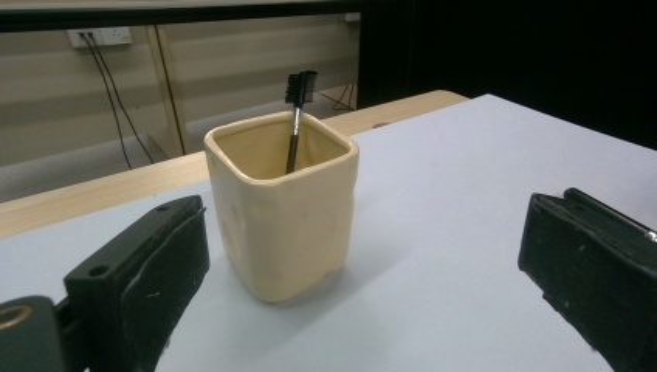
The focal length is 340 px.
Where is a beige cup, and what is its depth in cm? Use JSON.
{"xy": [284, 213], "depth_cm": 19.1}
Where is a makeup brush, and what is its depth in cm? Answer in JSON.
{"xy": [299, 81], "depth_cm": 24.7}
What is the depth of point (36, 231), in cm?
28.8
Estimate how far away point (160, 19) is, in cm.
84.6
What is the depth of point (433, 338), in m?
0.226
